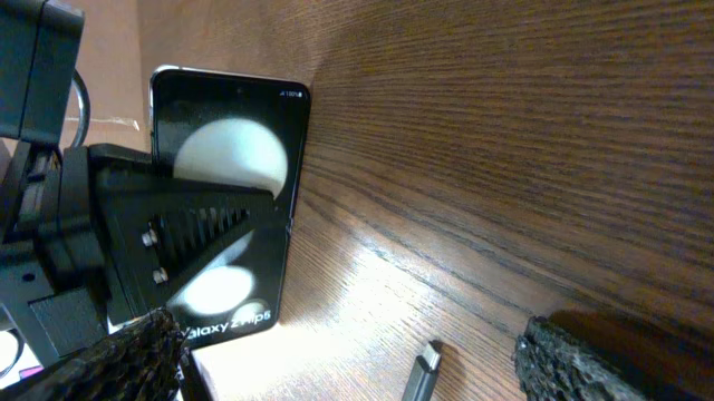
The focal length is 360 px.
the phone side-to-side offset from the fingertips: Left by 5.9 centimeters.
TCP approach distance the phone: 9.7 centimeters.
